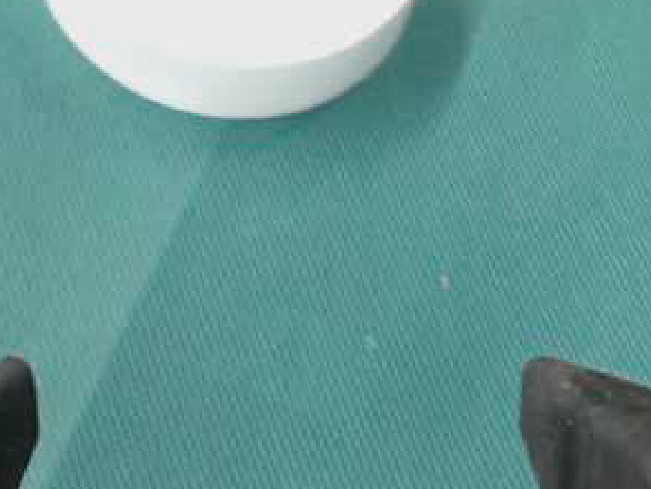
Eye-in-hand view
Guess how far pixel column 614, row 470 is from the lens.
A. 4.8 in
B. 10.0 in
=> A
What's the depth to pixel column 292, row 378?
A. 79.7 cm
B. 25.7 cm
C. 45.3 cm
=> B
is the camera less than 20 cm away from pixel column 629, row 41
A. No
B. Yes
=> A
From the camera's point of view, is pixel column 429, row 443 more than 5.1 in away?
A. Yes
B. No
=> A
